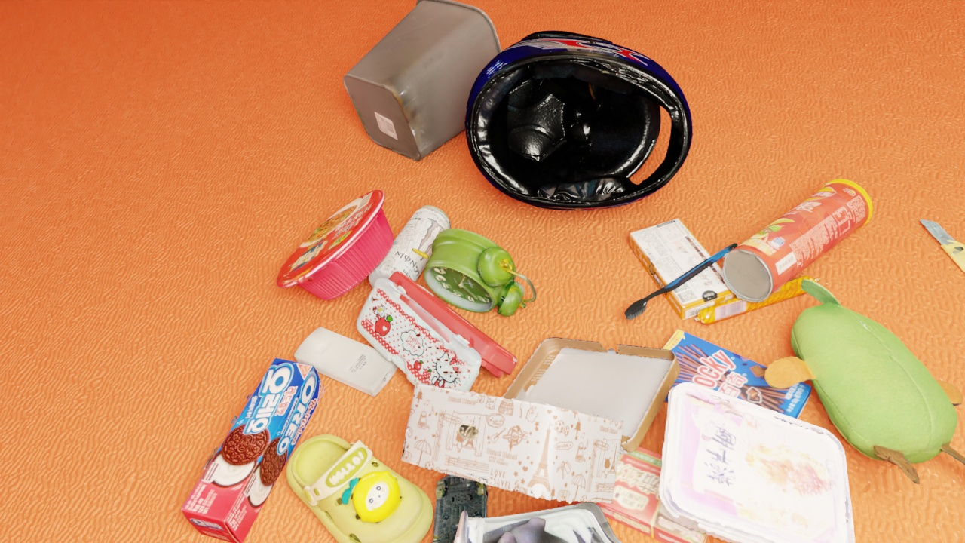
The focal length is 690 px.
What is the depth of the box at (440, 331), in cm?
84.4
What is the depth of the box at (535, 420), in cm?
69.9
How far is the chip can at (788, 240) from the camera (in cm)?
84.8
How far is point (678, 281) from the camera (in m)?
0.845
